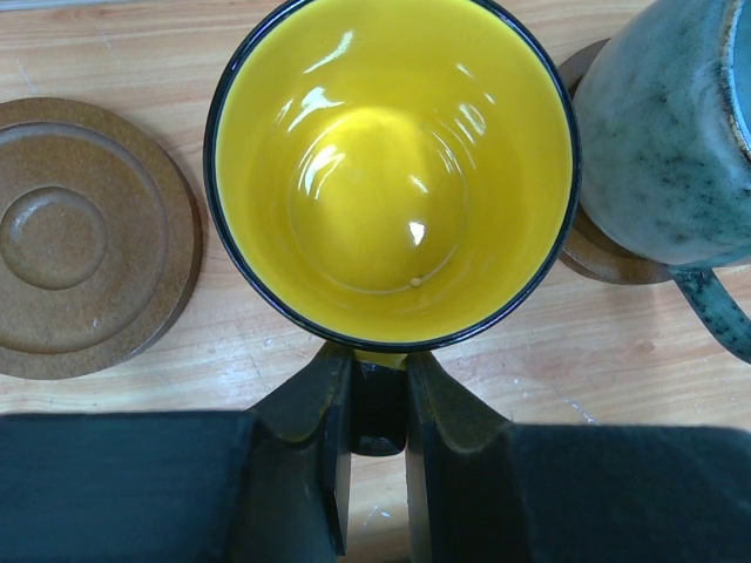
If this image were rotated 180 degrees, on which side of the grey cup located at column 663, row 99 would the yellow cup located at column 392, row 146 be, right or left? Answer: right
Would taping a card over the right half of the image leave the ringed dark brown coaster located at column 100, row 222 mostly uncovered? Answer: yes
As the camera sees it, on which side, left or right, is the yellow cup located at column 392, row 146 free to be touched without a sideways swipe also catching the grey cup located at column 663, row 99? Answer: left
